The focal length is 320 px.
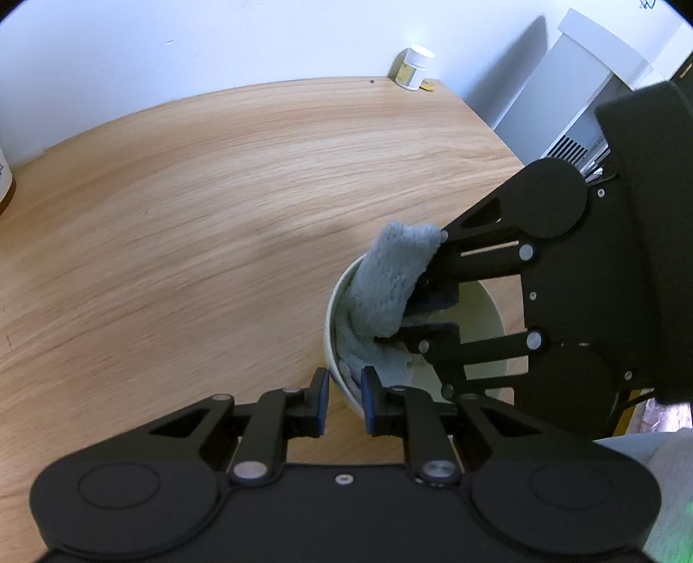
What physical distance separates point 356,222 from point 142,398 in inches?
8.53

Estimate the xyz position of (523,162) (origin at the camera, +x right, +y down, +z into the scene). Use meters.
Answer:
(0.341, -0.249, 0.517)

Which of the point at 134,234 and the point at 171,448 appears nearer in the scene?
the point at 171,448

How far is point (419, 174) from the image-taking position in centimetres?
33.2

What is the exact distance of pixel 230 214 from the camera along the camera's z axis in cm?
24.5

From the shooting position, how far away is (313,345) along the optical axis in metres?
0.219

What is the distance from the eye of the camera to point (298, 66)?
1.110 ft

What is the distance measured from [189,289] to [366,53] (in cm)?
39.3

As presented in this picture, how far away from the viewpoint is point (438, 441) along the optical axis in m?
0.067

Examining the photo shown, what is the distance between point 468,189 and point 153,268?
332 mm

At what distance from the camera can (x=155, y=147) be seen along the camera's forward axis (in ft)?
0.831

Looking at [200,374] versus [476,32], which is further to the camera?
[476,32]

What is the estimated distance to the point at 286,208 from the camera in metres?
0.262

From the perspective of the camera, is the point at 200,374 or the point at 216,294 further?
the point at 216,294

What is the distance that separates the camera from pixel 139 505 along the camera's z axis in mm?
41

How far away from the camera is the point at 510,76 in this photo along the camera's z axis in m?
0.532

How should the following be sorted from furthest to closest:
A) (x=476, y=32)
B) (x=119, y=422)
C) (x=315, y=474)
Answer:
(x=476, y=32) → (x=119, y=422) → (x=315, y=474)

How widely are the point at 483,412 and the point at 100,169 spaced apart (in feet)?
1.122

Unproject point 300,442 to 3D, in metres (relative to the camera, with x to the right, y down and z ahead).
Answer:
(-0.028, 0.094, 0.186)

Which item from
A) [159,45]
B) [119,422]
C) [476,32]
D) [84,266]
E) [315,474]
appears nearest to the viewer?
[315,474]

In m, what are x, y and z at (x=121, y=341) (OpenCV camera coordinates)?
(-0.150, 0.033, 0.179)

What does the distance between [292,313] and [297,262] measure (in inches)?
1.63

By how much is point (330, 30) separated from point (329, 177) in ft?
0.708
